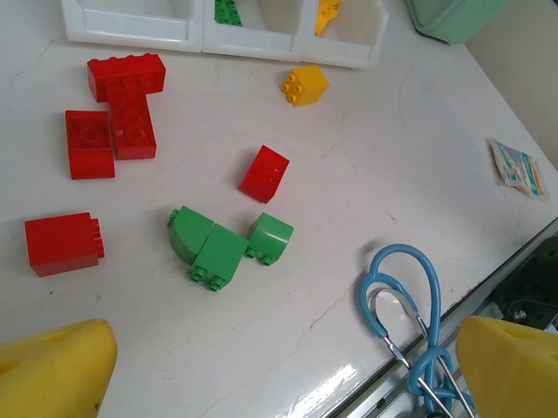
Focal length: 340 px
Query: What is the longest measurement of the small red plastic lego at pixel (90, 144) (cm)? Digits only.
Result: 5.6
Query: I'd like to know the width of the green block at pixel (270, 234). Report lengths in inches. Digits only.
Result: 1.3
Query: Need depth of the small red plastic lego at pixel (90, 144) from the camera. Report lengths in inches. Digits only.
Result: 10.7
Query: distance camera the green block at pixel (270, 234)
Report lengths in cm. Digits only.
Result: 29.4
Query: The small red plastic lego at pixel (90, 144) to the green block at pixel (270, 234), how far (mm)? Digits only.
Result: 163
